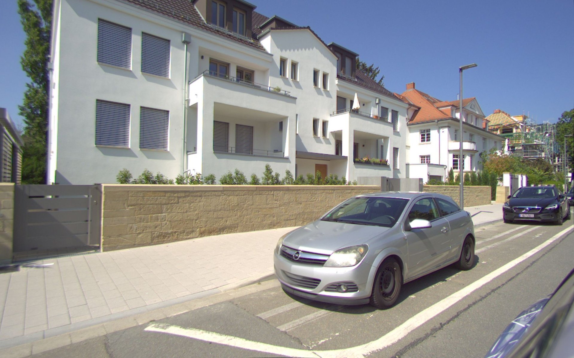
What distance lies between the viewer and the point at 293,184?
9.40 m

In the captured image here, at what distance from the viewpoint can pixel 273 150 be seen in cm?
1614

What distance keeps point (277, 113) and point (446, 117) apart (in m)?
25.5

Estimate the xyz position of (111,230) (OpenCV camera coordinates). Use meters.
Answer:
(-3.50, 1.08, 6.04)

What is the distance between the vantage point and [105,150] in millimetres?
11163

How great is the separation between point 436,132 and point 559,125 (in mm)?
52020

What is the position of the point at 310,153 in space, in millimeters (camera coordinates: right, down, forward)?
(1472, -1127, 15913)

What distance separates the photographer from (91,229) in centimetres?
602

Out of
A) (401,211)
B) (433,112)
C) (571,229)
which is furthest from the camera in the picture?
(433,112)

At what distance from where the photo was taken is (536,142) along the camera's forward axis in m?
48.2

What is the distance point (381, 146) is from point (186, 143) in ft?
49.8

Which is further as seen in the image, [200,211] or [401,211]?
[200,211]

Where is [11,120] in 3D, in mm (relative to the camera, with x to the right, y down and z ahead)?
(-5967, -1175, 6511)

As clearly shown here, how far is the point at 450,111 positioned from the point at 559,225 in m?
28.6

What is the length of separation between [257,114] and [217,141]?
2.41 m

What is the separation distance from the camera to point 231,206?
7.84 metres

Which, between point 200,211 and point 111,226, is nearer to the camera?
point 111,226

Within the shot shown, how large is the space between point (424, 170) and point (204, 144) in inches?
782

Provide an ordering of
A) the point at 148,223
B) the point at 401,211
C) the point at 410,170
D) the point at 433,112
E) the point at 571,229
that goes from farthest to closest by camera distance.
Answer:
1. the point at 433,112
2. the point at 410,170
3. the point at 571,229
4. the point at 148,223
5. the point at 401,211

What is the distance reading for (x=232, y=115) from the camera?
14.8m

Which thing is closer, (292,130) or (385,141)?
(292,130)

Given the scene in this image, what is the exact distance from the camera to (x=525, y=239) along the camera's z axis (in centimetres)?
823

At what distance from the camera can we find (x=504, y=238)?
8417 mm
